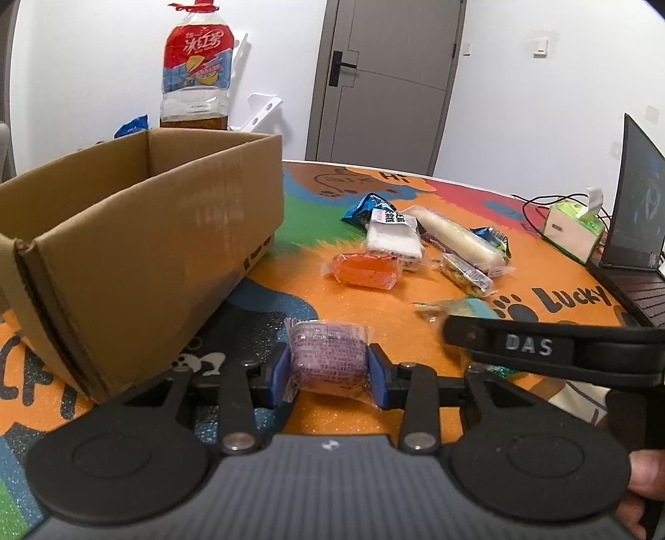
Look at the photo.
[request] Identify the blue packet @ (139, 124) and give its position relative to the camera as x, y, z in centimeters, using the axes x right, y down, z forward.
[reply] -119.2, -96.1, 150.2
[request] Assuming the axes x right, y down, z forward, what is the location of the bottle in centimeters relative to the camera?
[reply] -18.1, -32.3, 31.3
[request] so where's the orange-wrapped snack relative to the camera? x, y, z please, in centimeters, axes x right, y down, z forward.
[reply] 3.6, -0.5, 23.2
